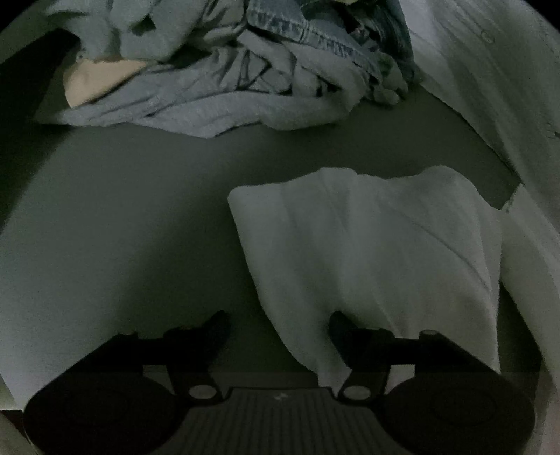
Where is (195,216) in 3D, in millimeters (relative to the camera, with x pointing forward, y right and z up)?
(188, -61, 25)

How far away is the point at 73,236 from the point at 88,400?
17.9 centimetres

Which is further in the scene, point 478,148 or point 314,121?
point 478,148

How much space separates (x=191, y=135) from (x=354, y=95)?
159 mm

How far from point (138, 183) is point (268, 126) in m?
0.130

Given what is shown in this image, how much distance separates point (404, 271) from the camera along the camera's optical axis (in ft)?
0.453

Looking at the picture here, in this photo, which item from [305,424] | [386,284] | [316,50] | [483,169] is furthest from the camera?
[483,169]

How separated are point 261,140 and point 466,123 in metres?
0.409

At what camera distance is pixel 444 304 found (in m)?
0.129

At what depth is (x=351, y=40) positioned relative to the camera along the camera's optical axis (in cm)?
19.7

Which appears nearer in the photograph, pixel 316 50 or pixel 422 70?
pixel 316 50

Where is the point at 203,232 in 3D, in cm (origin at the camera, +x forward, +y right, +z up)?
(18.3, -5.3, 1.2)

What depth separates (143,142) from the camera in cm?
21.0

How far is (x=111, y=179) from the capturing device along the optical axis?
0.625 feet

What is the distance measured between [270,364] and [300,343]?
2.9 centimetres

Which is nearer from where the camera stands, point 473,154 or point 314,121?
point 314,121

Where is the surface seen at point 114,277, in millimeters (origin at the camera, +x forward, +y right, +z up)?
(160, -118, -20)

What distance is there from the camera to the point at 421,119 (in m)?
0.300

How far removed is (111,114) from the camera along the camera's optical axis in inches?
7.69

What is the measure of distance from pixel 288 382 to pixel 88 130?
31.6cm

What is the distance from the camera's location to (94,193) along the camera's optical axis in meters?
0.183

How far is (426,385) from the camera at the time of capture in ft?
0.182

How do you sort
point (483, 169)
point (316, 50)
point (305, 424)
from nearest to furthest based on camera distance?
point (305, 424) < point (316, 50) < point (483, 169)
